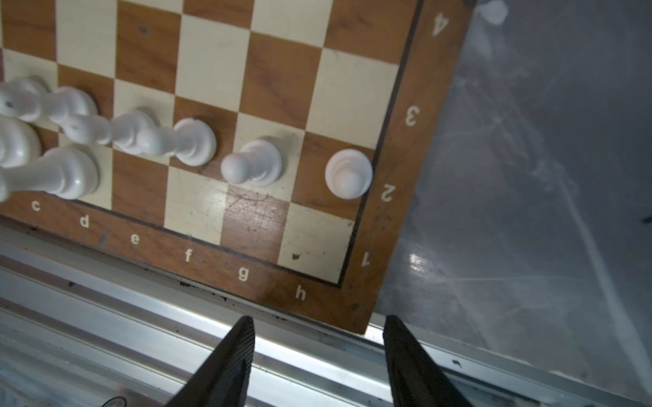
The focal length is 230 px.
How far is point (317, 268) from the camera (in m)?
0.10
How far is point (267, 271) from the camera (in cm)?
9.9
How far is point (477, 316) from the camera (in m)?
0.10
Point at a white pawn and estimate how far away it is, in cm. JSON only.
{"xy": [348, 173], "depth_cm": 7.6}
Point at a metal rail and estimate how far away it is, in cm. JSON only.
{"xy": [105, 317], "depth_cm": 13.7}
